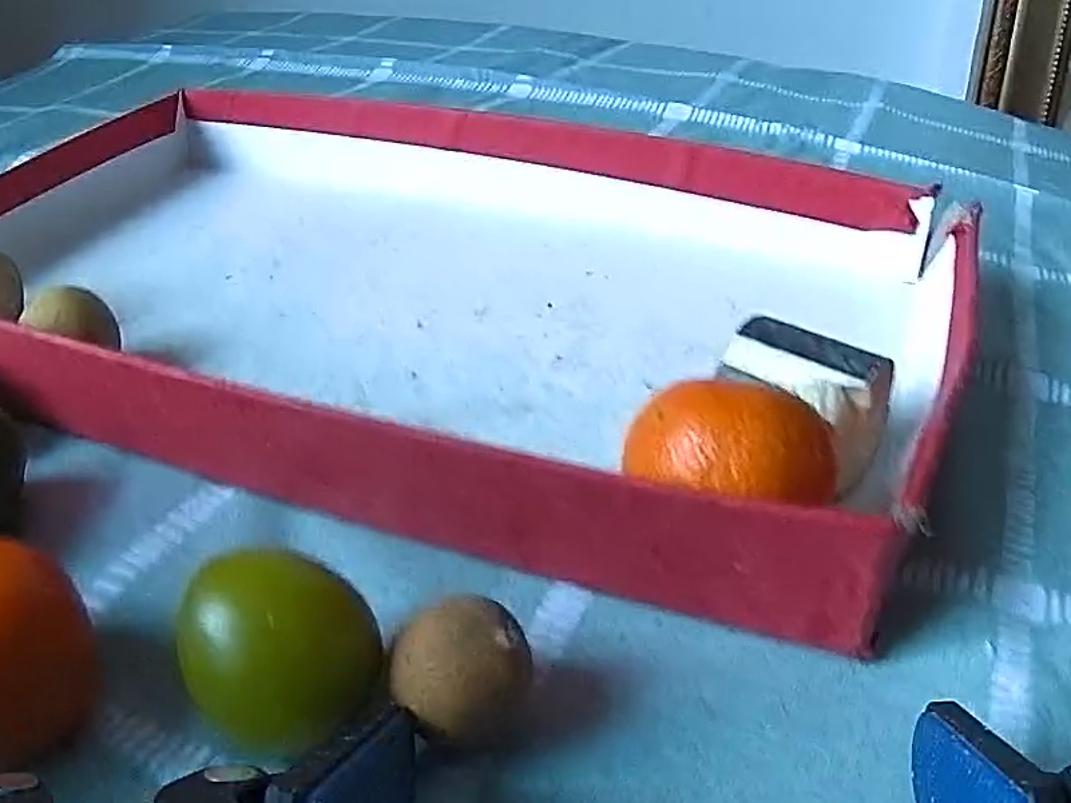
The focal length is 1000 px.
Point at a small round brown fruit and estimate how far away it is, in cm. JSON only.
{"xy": [463, 660], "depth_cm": 15.7}
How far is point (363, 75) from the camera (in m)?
0.52
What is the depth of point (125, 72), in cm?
53.7
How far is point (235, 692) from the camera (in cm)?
14.5
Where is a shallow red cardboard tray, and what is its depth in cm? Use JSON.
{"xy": [805, 576], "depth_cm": 18.3}
